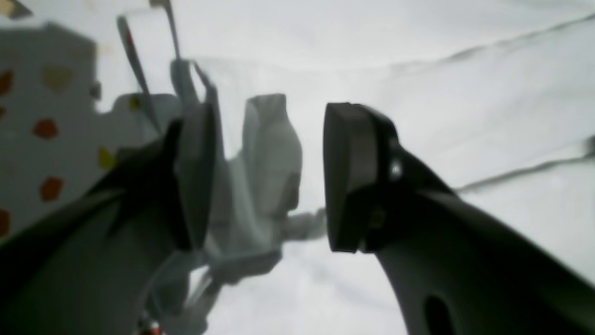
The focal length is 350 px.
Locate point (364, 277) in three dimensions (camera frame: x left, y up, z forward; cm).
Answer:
(-3.5, -5.9, 19.0)

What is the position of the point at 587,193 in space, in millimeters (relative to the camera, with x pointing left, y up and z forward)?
(-177, -16, 220)

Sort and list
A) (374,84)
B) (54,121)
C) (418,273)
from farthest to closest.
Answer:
1. (374,84)
2. (54,121)
3. (418,273)

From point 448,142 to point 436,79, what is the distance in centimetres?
3.5

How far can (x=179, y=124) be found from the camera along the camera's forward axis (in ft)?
0.293

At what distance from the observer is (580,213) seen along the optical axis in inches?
8.64

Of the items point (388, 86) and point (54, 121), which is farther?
point (388, 86)

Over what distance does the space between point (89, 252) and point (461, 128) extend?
187 mm

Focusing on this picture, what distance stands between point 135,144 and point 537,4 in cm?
23.4

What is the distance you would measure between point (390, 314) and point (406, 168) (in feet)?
0.462

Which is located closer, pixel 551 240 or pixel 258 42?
pixel 258 42

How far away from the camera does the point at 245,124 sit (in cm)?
15.4

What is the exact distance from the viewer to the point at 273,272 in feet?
0.577

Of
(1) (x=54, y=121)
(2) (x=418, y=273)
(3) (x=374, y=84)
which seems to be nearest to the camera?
(2) (x=418, y=273)

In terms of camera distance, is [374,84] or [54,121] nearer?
[54,121]

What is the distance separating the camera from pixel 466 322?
0.209 ft

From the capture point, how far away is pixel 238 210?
156 mm

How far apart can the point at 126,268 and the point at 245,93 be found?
98 mm

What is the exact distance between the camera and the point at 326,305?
0.608 ft

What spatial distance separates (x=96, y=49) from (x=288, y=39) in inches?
3.43

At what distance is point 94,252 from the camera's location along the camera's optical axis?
0.064m

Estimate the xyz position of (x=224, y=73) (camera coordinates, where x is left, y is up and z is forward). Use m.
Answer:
(0.033, 0.042, 0.152)

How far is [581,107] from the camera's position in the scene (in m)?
0.214
